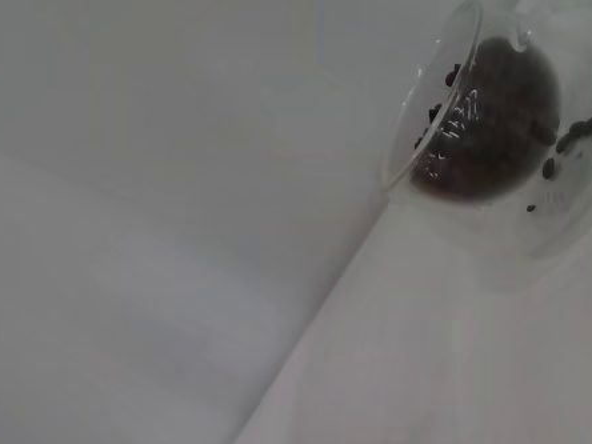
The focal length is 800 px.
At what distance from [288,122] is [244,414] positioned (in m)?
0.338

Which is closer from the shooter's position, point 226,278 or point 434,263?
point 434,263

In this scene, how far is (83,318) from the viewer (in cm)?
78.6

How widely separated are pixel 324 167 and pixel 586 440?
443mm

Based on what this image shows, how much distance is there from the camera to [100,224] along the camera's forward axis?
28.50 inches

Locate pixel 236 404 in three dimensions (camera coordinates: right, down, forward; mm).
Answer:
(-60, 185, 827)

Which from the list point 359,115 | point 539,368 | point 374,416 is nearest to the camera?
point 539,368

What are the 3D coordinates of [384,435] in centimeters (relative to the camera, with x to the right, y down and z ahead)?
(4.7, 11.2, 42.3)

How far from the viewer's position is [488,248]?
1.251ft

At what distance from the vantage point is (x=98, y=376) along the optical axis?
827 mm

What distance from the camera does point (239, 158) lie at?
0.668m

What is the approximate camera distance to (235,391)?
0.818 meters

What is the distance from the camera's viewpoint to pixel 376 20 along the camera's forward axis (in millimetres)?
590

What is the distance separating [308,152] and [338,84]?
0.065m

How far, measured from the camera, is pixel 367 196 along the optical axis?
67.2cm

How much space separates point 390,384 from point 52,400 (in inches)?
20.08

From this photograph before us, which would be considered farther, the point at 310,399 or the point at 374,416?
the point at 310,399

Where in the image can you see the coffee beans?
(487, 120)
